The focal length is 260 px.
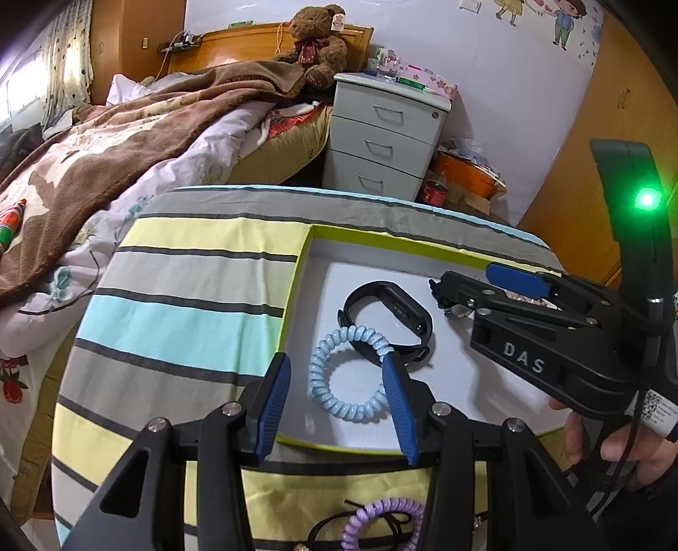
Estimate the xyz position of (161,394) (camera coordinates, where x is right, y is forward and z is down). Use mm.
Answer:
(-110, 129, 65)

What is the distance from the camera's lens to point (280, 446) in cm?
12.7

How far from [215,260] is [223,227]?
1.70 inches

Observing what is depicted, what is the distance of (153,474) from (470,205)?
1218mm

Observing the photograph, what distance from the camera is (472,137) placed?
989 millimetres

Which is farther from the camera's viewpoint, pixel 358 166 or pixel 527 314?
pixel 358 166

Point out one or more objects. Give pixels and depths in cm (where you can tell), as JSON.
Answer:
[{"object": "blue coil bracelet", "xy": [348, 373]}, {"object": "white tray", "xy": [316, 271], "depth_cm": 20.7}]

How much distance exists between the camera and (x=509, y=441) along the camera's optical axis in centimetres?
5.7

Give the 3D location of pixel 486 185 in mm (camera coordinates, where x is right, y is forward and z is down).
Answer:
(680, 956, -479)

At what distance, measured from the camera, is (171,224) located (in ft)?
0.720

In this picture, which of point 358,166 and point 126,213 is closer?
point 126,213

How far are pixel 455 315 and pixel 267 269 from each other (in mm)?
153

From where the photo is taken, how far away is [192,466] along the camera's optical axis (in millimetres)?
109

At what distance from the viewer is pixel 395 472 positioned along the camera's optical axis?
0.126 metres

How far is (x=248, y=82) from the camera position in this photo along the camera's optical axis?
0.624 meters

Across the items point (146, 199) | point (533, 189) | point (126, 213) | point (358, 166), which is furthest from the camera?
point (533, 189)

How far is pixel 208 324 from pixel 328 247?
4.33 inches

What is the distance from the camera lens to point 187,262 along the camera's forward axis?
0.195 metres
